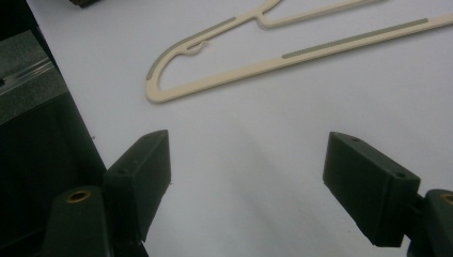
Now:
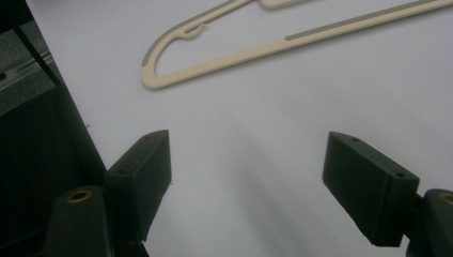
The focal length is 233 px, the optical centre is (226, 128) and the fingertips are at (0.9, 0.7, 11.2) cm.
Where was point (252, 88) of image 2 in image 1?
[251, 102]
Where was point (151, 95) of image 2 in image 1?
[154, 109]
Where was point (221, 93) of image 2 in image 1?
[222, 107]
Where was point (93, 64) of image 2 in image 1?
[98, 77]
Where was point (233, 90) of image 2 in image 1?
[233, 104]
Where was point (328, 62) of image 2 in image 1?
[323, 79]
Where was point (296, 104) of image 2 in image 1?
[294, 117]
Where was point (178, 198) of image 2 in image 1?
[178, 199]
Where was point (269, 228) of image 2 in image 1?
[268, 231]
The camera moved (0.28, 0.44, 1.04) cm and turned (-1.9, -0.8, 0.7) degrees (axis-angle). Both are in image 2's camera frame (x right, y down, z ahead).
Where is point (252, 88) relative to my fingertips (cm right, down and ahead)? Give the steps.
In image 1: (251, 102)
Lens distortion: small
With the camera's turn undone = (251, 102) rotated by (1.9, 0.8, -0.7) degrees = (254, 94)
Shift in y = 94 - 88 = 6 px, too small to triangulate
Estimated depth: about 20.0 cm
Right of the camera = (x - centre x) * depth / focal length = (252 - 226) * 20.0 / 233 = 2.2 cm
Down from the camera = (y - centre y) * depth / focal length = (88 - 128) * 20.0 / 233 = -3.4 cm
Offset = (right, down, depth) - fingertips = (2.2, -3.4, 20.0) - (0.9, 0.7, 11.2) = (1.3, -4.1, 8.8) cm
Would the fingertips close on that exact spot? no
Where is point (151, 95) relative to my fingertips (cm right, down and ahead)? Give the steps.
In image 1: (154, 109)
Lens distortion: small
With the camera's turn undone = (154, 109) rotated by (1.9, 0.8, -0.7) degrees = (157, 102)
Shift in y = 102 - 95 = 7 px, too small to triangulate
Estimated depth: about 20.7 cm
Right of the camera = (x - centre x) * depth / focal length = (151 - 226) * 20.7 / 233 = -6.7 cm
Down from the camera = (y - centre y) * depth / focal length = (95 - 128) * 20.7 / 233 = -2.9 cm
Offset = (right, down, depth) - fingertips = (-6.7, -2.9, 20.7) - (0.9, 0.7, 11.2) = (-7.6, -3.6, 9.5) cm
Would the fingertips close on that exact spot? no
